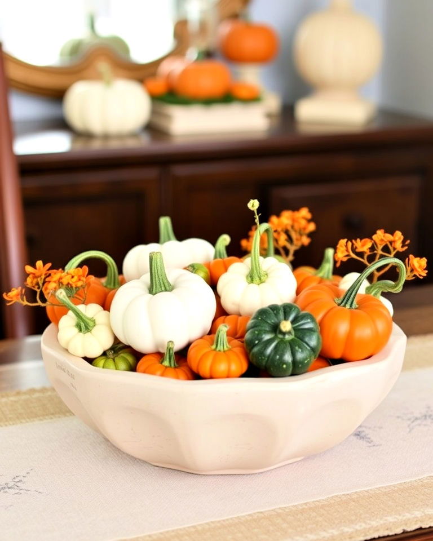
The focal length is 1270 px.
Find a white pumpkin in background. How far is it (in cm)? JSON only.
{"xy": [107, 105], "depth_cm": 260.0}
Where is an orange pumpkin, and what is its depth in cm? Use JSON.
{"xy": [352, 315], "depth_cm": 123.3}
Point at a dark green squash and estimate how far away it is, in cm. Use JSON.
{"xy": [282, 340], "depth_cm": 117.7}
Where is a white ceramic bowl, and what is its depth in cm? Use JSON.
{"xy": [222, 409], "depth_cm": 116.1}
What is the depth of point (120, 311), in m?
1.227
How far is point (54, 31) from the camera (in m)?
2.885
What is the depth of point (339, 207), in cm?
278.2
